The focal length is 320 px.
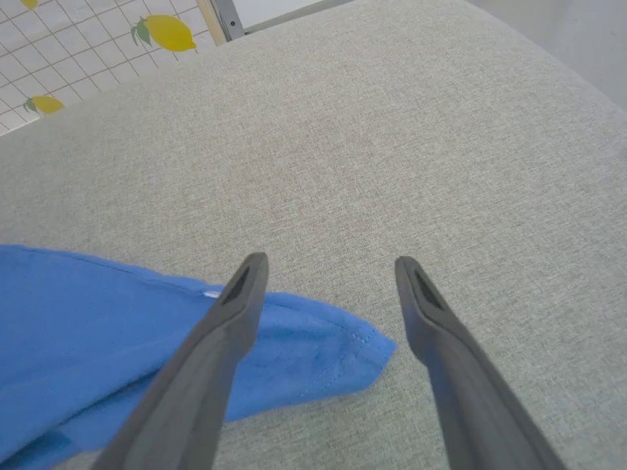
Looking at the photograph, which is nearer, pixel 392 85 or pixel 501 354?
pixel 501 354

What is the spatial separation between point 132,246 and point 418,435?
0.181 meters

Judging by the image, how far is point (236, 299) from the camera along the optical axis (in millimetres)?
88

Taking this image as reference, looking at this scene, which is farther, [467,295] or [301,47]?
[301,47]

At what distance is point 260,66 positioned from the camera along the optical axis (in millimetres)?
282

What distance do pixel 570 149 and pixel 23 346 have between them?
13.04 inches

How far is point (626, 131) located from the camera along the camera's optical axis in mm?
193

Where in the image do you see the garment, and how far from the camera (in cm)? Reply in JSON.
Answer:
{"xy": [31, 314], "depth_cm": 17.8}

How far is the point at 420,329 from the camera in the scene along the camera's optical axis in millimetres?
81

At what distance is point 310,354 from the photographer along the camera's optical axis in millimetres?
144

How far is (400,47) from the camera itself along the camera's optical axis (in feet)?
0.870

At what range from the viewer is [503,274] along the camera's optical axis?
6.15 inches

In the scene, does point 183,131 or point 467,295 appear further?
point 183,131

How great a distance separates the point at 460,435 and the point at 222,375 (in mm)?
51

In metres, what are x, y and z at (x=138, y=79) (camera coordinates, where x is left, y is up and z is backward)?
(0.174, 0.155, -0.321)

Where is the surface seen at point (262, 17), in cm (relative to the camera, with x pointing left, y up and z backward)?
(14.1, 60.7, -89.1)

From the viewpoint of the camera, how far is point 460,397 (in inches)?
2.45

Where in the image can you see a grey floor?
(620, 51)

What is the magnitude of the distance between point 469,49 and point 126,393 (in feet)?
1.073
